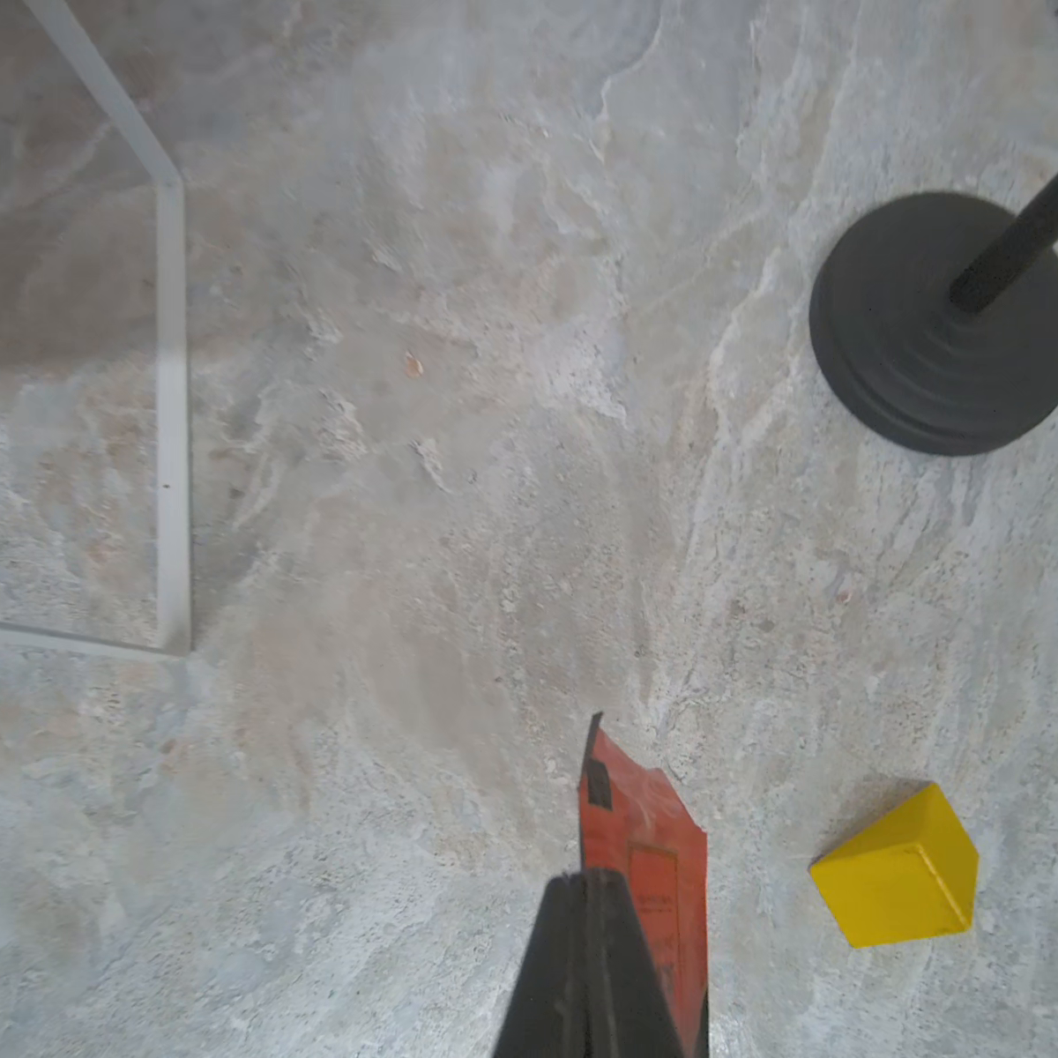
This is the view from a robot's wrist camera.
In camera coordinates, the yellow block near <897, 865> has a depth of 20 cm.
